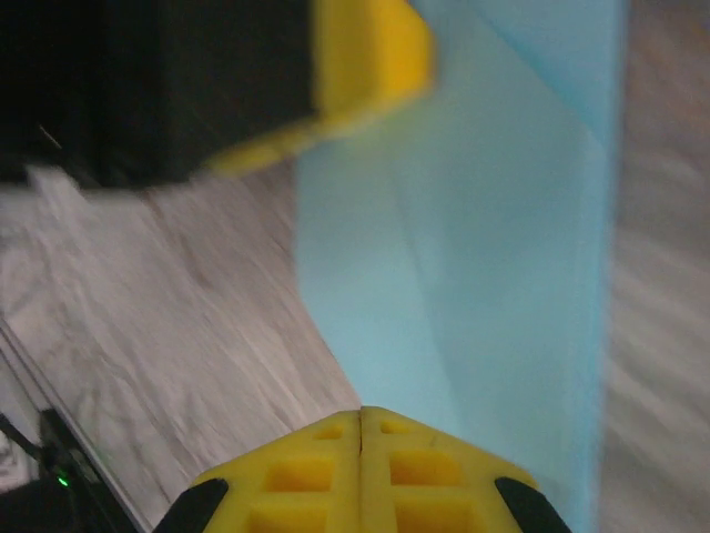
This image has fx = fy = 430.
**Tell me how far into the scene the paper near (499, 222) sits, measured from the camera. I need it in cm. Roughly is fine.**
Approx. 11 centimetres

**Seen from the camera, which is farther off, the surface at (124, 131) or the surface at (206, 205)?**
The surface at (206, 205)

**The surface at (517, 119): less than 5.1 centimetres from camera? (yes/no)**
No

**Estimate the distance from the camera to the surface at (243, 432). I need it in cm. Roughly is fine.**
Approx. 19 centimetres

